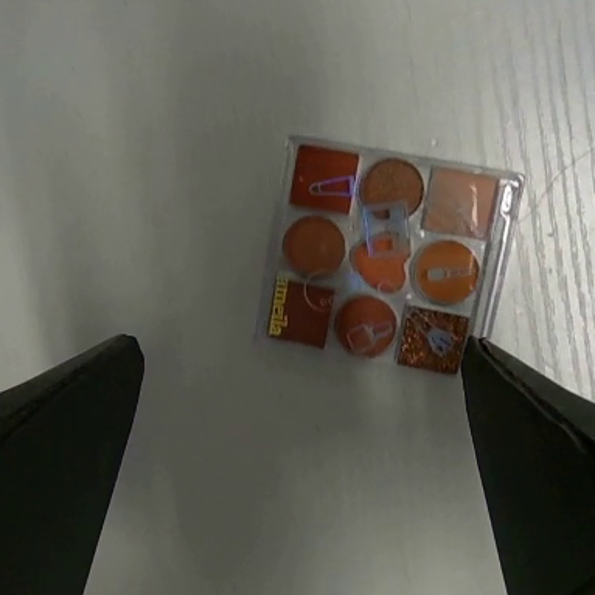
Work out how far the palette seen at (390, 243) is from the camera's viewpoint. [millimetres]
roughly 188 mm
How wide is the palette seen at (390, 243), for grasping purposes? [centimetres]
roughly 7 cm
